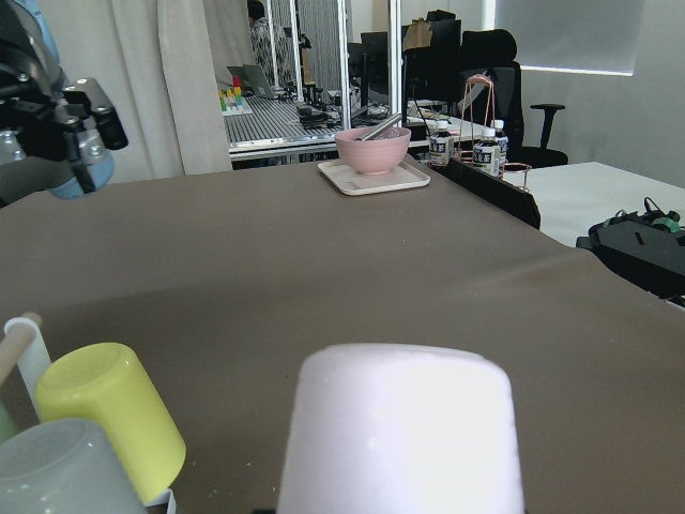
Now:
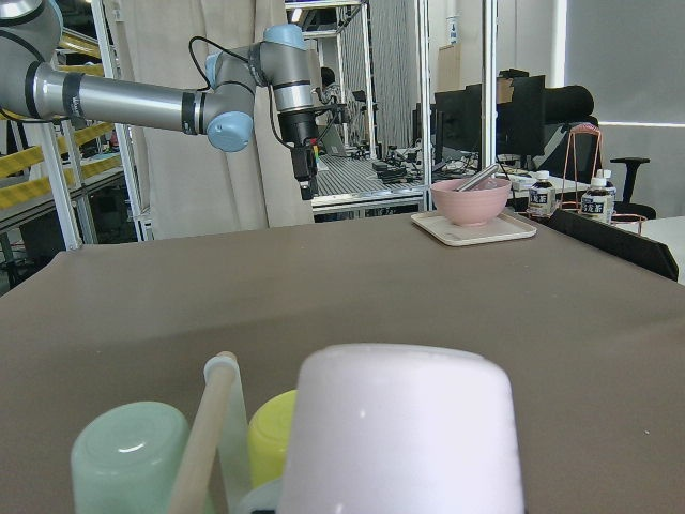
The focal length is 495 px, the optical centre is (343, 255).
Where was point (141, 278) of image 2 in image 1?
[32, 232]
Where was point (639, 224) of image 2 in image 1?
[525, 173]
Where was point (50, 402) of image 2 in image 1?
out of view
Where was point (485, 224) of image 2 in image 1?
[387, 173]
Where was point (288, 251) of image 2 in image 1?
[190, 201]
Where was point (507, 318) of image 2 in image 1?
[379, 266]
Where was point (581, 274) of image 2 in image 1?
[458, 223]
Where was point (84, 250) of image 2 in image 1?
out of view
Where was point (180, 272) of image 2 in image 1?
[74, 225]
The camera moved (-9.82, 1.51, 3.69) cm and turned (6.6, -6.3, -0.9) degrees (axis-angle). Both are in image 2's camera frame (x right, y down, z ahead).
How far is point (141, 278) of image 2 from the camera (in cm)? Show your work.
In image 1: (32, 232)
Lens distortion: small
Corrected for the turn = (32, 232) rotated by (-6.6, 6.3, 0.9) degrees = (103, 285)
Parallax in x = 103 - 141 = -38 px
Pixels from centre = 103 - 343 = -240 px
Depth = (focal length * move right - pixels from centre * move ahead) / parallax = (495 * (-9.82) - (-240) * 3.69) / (-38) = (-4860.9 - (-885.6)) / (-38) = -3975.3 / (-38) = 104.6 cm
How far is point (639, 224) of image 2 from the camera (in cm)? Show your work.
In image 1: (525, 173)
Lens distortion: small
Corrected for the turn = (525, 173) rotated by (-6.6, 6.3, 0.9) degrees = (588, 232)
Parallax in x = 588 - 639 = -51 px
Pixels from centre = 588 - 343 = 245 px
Depth = (focal length * move right - pixels from centre * move ahead) / parallax = (495 * (-9.82) - 245 * 3.69) / (-51) = (-4860.9 - 904.05) / (-51) = -5764.95 / (-51) = 113.0 cm
